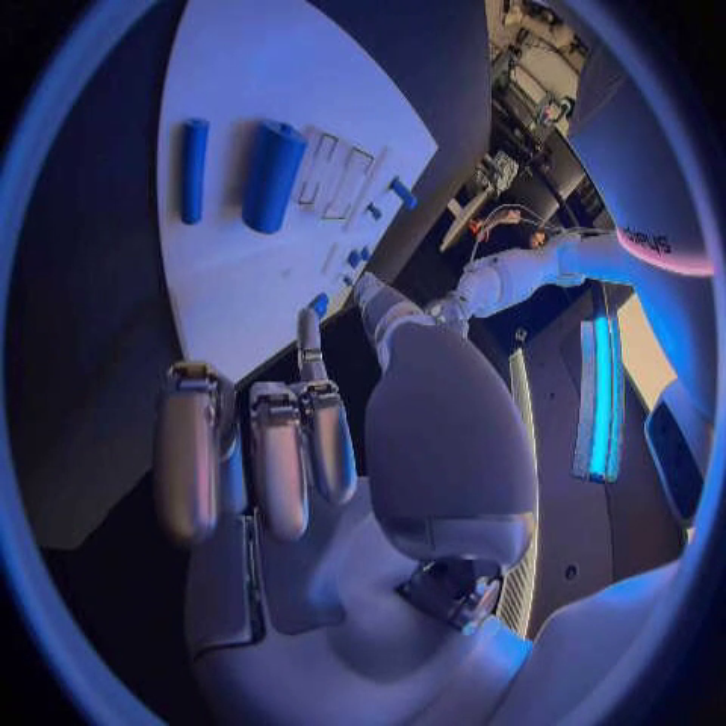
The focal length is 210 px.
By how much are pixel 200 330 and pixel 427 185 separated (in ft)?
1.548

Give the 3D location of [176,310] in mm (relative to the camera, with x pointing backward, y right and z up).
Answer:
(-131, -154, 35)

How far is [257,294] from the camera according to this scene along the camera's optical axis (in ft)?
0.714

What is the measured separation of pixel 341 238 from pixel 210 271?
7.34 inches

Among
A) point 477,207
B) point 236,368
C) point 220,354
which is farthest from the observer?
point 477,207

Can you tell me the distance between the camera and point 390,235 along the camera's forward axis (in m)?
0.441

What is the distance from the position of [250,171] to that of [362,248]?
269 mm

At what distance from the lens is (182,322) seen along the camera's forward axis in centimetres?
14.4

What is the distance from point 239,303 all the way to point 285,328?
0.499 ft

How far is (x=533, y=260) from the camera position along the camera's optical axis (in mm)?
369

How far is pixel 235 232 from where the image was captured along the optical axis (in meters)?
0.136

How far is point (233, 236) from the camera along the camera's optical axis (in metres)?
0.138

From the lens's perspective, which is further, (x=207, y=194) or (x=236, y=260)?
(x=236, y=260)

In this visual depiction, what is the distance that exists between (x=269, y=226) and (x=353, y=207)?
0.152 m

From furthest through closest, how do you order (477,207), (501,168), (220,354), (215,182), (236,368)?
(477,207) > (501,168) > (236,368) > (220,354) > (215,182)

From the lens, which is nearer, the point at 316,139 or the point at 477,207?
the point at 316,139

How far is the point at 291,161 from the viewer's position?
97 millimetres

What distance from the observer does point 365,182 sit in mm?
216

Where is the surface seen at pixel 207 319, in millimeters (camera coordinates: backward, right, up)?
(-172, -152, 34)

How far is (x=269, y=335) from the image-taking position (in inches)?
12.43

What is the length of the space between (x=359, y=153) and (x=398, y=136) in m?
0.090

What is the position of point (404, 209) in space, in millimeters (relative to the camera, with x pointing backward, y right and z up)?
(-385, 100, 262)

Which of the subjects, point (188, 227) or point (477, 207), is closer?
point (188, 227)
